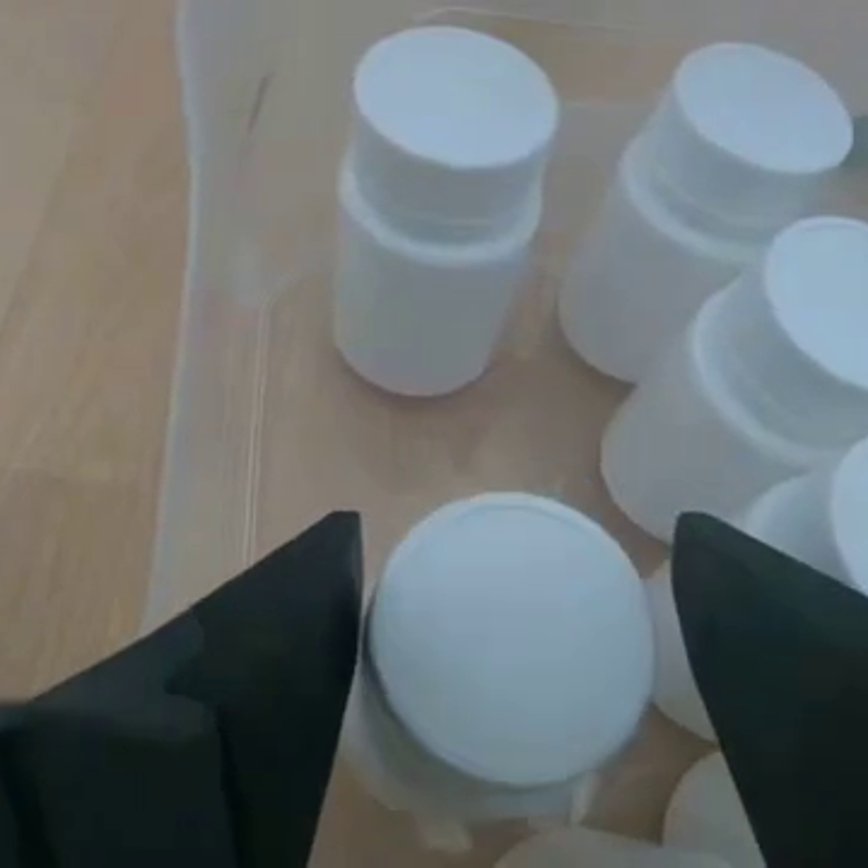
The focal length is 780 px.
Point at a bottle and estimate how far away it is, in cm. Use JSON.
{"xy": [454, 95], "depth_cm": 13.4}
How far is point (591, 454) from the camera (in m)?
0.191
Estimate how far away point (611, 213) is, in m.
0.168
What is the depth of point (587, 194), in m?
0.229
